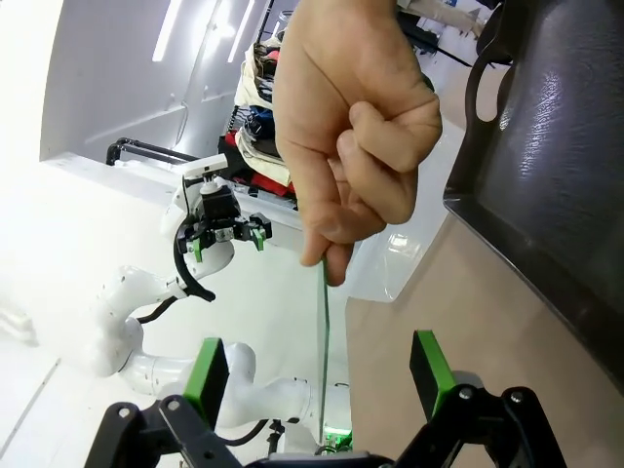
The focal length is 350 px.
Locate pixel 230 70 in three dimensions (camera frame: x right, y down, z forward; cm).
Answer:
(-130.1, -271.4, 503.6)

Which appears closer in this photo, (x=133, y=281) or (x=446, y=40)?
(x=133, y=281)

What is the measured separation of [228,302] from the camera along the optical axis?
6.564 ft

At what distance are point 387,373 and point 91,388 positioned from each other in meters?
3.01

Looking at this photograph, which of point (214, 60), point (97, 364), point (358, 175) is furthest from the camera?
point (214, 60)

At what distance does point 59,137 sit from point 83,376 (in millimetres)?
2042

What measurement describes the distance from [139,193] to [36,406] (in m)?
2.12

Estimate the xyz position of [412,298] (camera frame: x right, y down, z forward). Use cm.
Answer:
(15.1, 8.6, 51.0)

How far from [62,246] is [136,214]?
0.72 meters

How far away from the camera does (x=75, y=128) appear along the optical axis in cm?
191.4

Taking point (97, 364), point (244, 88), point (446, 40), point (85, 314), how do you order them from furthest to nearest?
point (446, 40)
point (85, 314)
point (244, 88)
point (97, 364)

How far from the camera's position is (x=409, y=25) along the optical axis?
9.049 ft

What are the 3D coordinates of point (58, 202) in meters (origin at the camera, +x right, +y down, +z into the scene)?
(-1.581, -0.245, 1.777)

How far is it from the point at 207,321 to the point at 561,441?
211.3cm

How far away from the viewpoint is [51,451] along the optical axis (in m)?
1.81

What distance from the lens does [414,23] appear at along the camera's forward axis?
2.77m

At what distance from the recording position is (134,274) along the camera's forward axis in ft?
2.42

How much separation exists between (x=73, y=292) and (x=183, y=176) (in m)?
2.20

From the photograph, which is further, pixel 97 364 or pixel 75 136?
pixel 75 136

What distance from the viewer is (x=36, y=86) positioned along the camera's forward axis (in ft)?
4.69

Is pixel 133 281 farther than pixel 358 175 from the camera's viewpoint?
Yes

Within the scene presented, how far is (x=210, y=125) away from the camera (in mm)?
5077

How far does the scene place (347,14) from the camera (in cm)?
14.6
